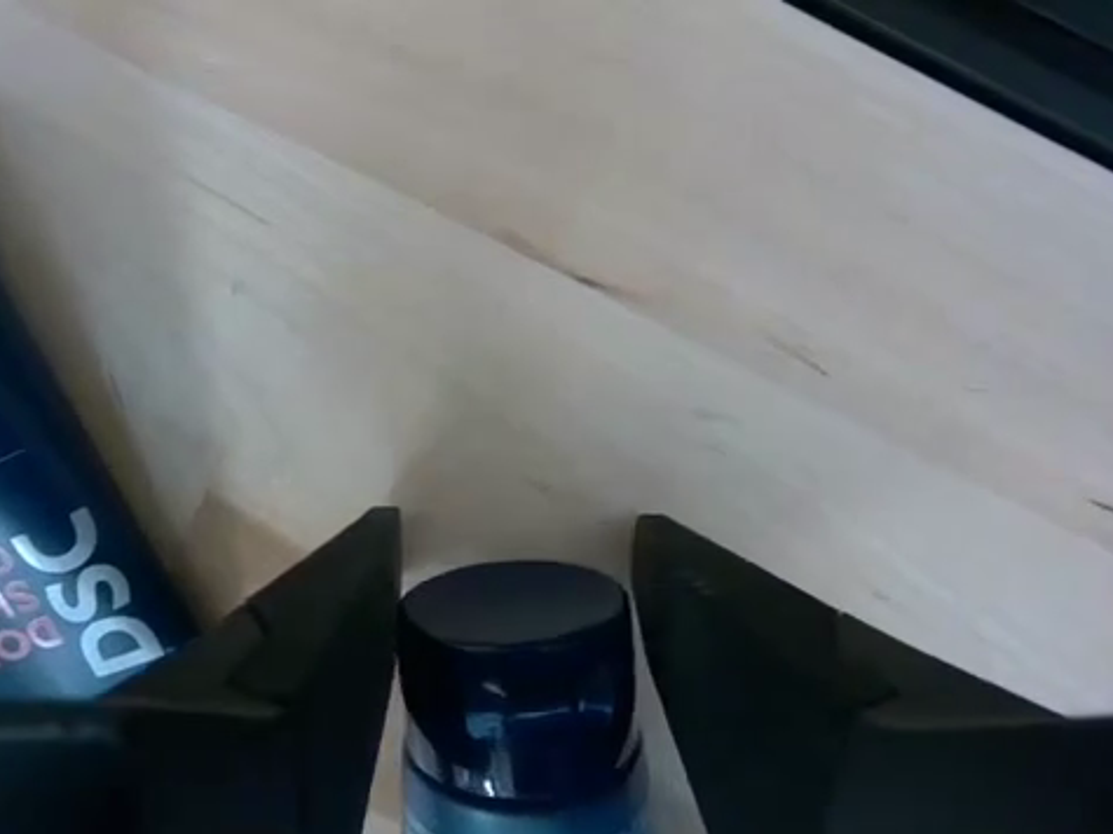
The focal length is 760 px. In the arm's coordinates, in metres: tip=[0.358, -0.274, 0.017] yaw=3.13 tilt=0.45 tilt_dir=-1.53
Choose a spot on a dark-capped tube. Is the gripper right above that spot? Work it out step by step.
Dark-capped tube: at (514, 689)
Spot straight below the gripper: (520, 560)
Gap right in the picture: about -0.002 m
Gap up in the picture: about -0.011 m
Picture right, in the arm's axes = (cos(yaw), sin(yaw)) = (cos(3.13), sin(3.13)) = (-1.000, 0.012)
Picture up, in the arm's axes = (-sin(yaw), cos(yaw)) = (-0.012, -1.000)
Move = gap right * picture right + gap up * picture up = -0.002 * (-1.000, 0.012) + (-0.011) * (-0.012, -1.000) = (0.002, 0.011) m
Target = tip + move = (0.358, -0.274) + (0.002, 0.011) = (0.360, -0.263) m
Distance to move = sqrt(0.002^2 + 0.011^2) = 0.011 m
Lined up (within 0.02 m)? 0.011 < 0.02, so yes
